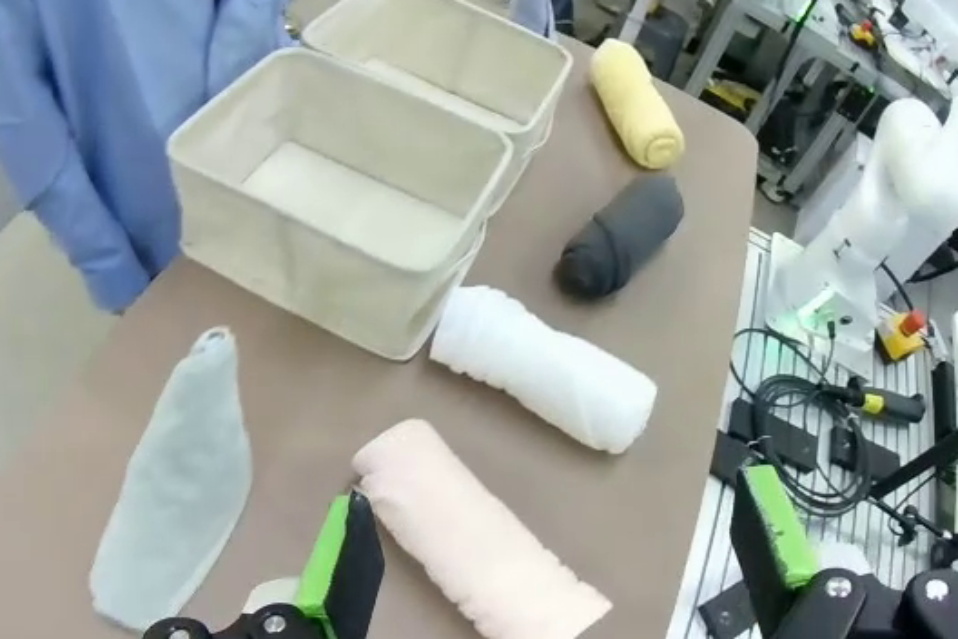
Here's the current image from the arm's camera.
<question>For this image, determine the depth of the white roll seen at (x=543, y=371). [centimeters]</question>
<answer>Roughly 58.1 centimeters.</answer>
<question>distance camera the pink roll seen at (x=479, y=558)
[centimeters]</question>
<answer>The depth is 46.8 centimeters.</answer>
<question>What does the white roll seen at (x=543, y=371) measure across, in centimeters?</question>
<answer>Just about 7.7 centimeters.</answer>
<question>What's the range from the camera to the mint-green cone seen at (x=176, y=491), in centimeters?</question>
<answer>The camera is 39.4 centimeters from the mint-green cone seen at (x=176, y=491).</answer>
